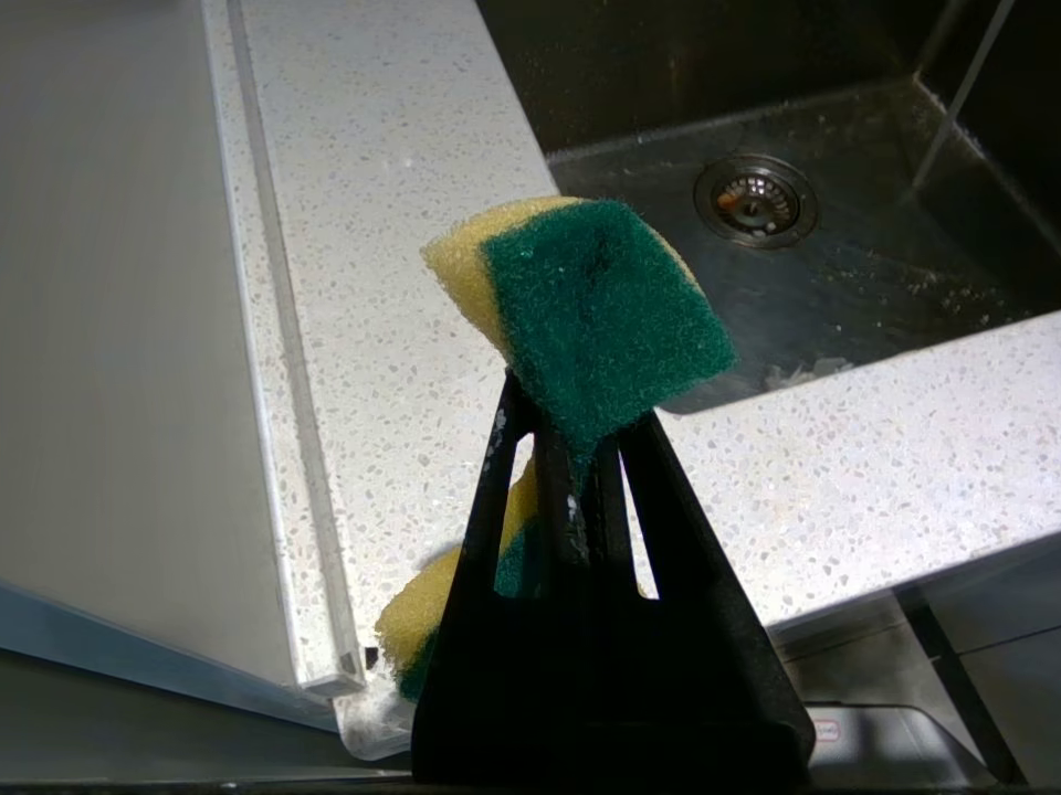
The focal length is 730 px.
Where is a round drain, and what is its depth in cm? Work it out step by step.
Position in the image: (753, 194)
Opposite edges: (694, 201), (816, 201)
Size in pixels = 816 − 694 = 122 px
True size ≈ 11.8 cm
Distance = focal length × true size / size in pixels = 730 × 11.8 / 122 = 70.6 cm
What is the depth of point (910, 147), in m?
0.729
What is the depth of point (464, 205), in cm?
41.2
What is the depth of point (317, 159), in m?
0.430
